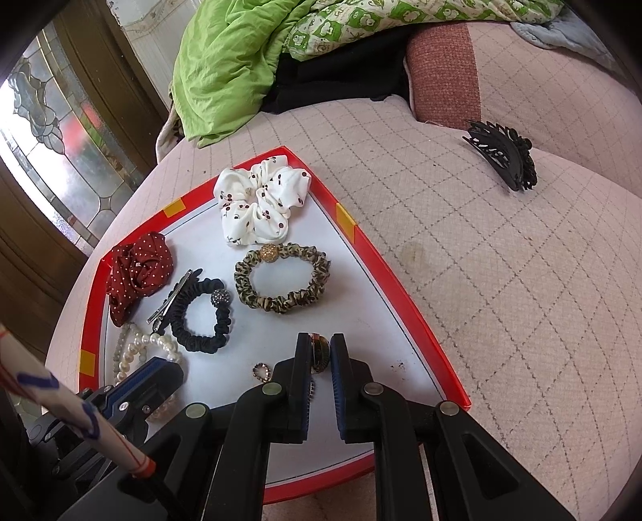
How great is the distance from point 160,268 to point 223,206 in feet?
0.250

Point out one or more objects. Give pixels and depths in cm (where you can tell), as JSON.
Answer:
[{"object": "quilted cushion", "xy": [522, 281], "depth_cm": 12.3}, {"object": "chain charm", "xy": [320, 352]}]

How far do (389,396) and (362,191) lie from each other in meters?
0.176

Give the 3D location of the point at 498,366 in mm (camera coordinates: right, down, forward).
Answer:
(101, 50, 104)

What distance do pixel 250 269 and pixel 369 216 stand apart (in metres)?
0.099

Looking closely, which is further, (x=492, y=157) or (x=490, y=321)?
(x=492, y=157)

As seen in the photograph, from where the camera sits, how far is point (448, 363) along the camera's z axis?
3.31 inches

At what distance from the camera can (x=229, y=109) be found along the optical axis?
1.045 ft

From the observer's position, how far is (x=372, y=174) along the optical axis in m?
0.217

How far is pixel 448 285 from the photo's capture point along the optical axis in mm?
140

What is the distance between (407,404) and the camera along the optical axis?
7.0 cm

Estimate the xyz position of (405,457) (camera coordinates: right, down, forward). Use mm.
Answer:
(22, 46, 48)

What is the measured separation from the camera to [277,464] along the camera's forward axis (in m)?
0.101

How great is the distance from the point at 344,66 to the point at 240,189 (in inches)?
12.02

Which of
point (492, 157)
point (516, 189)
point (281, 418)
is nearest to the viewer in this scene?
point (281, 418)

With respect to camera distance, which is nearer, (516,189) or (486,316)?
(486,316)

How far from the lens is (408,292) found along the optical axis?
5.70 inches

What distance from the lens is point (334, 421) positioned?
0.108 meters
